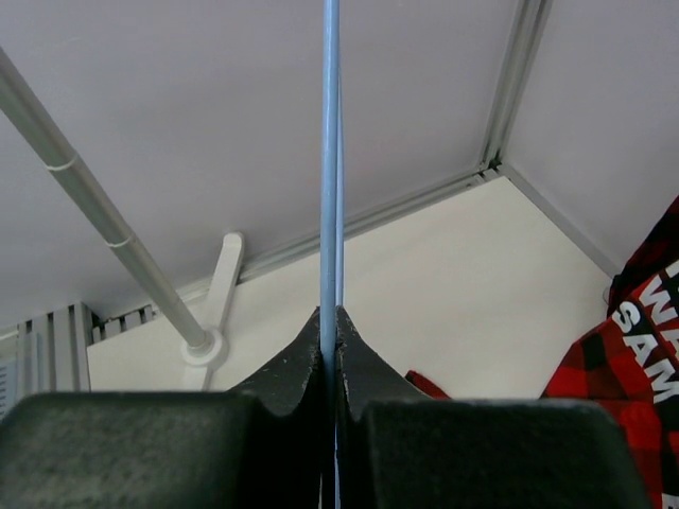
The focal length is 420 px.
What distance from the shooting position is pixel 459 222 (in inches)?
25.74

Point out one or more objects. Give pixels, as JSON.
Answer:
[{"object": "hanger", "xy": [331, 159]}]

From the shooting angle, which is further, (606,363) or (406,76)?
(406,76)

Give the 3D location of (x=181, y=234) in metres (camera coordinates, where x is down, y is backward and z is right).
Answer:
(-0.033, -0.599, -0.227)

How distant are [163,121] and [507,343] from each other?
1.622 feet

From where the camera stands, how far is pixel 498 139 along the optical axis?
715 mm

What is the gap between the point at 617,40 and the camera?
0.475 metres

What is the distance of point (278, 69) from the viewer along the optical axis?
0.477 meters

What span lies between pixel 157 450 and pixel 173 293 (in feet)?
1.373

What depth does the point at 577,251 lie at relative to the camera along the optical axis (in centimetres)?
60.6

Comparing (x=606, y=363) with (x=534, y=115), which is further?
(x=534, y=115)

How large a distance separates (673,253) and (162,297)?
1.712ft

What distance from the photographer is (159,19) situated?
390 mm

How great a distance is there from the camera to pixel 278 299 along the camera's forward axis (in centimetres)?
59.4

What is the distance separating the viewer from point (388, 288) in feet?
1.939

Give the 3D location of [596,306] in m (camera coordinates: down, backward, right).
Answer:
(0.066, -0.551, 0.345)

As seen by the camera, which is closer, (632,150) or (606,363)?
(606,363)

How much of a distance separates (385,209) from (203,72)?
367mm
